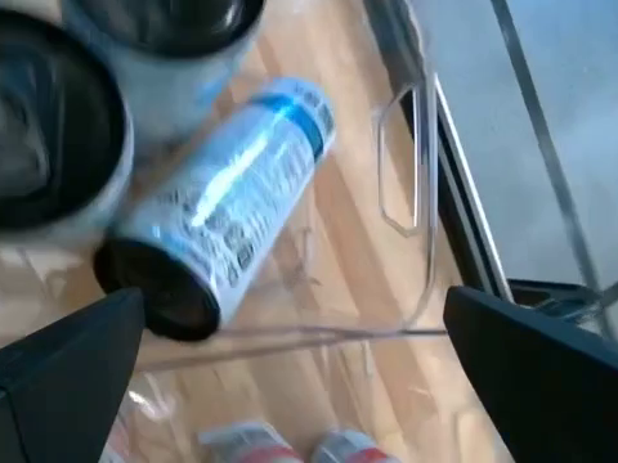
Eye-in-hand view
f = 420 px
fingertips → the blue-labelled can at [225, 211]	6.1 cm
